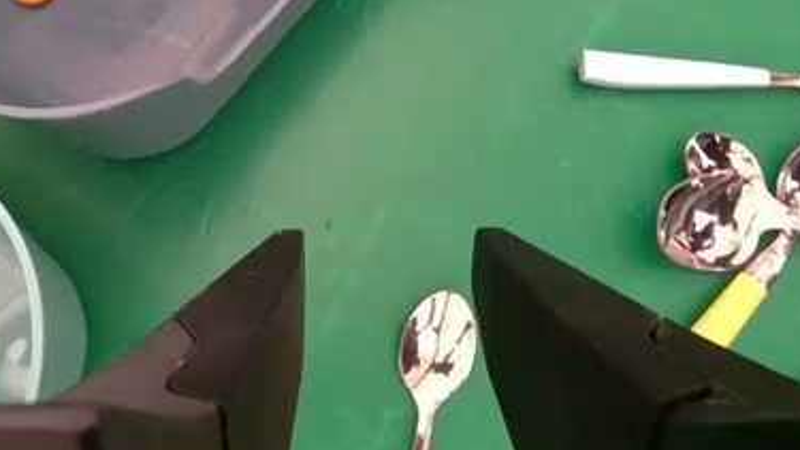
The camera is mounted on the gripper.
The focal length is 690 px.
<question>How far am I from the light blue spoon located at (423, 378), measured at the fingertips in mm? Answer in JSON.</question>
<answer>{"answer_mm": 177}</answer>
